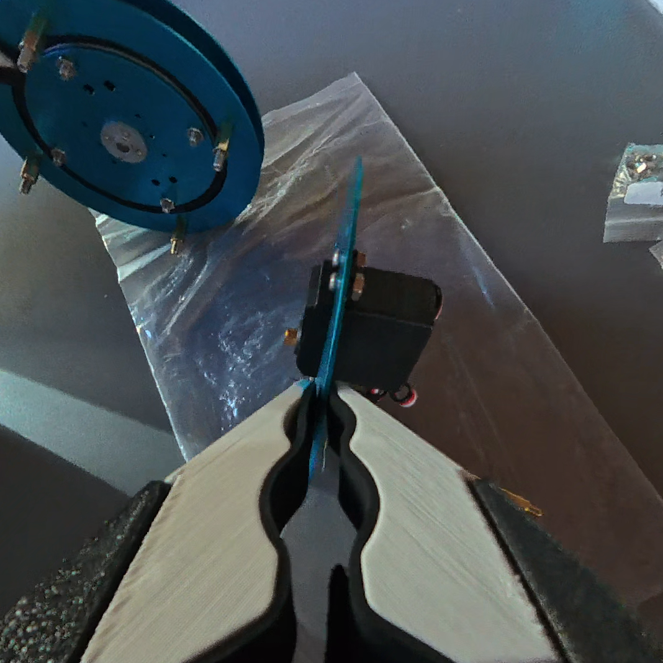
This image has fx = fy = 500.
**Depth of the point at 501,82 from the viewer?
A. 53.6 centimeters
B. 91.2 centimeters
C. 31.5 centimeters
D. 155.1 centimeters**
C

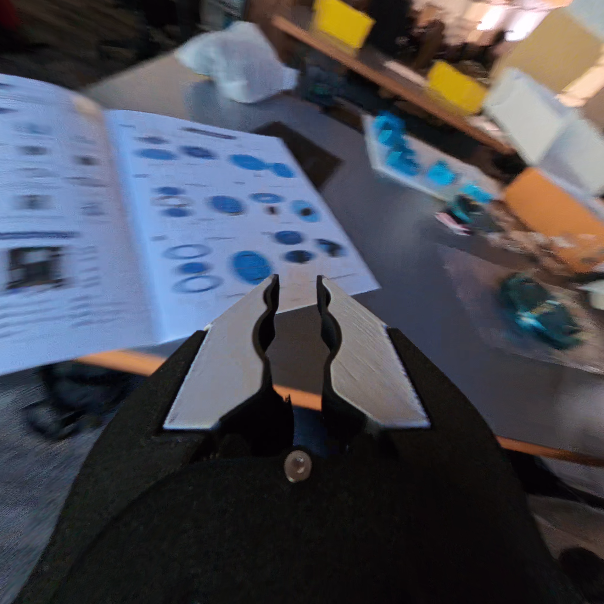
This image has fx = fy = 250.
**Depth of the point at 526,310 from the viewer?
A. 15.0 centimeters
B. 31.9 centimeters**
B

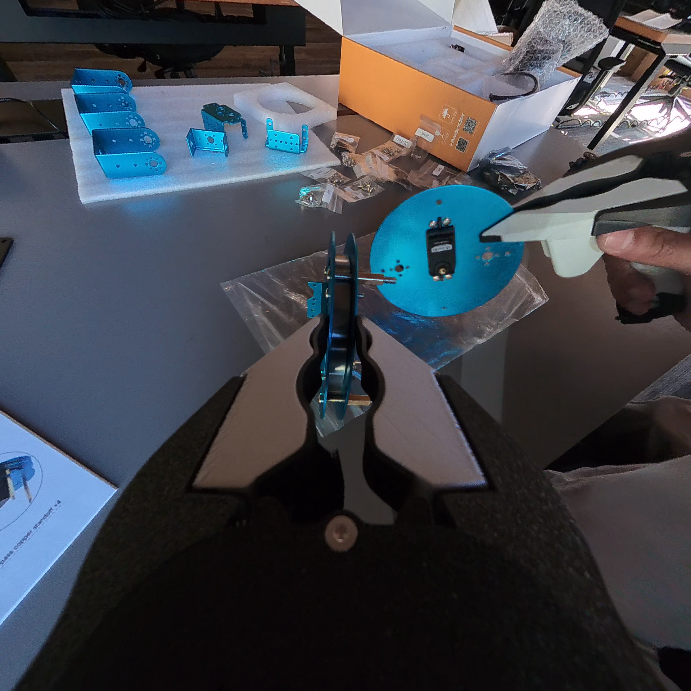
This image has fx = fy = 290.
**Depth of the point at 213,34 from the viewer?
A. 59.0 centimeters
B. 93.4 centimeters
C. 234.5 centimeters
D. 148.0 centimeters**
B

